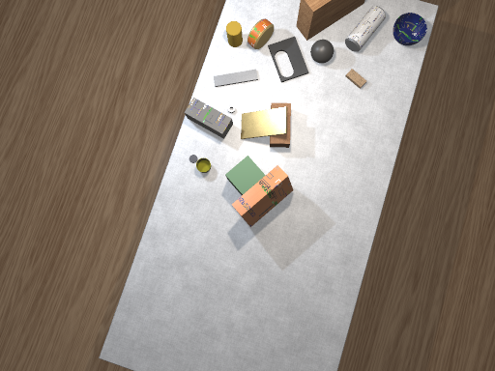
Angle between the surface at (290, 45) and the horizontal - 1°
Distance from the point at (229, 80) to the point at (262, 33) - 163 millimetres
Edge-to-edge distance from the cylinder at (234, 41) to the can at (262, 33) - 21 millimetres
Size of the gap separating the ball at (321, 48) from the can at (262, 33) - 121 millimetres
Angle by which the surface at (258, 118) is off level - 29°
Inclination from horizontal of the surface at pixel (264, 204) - 71°
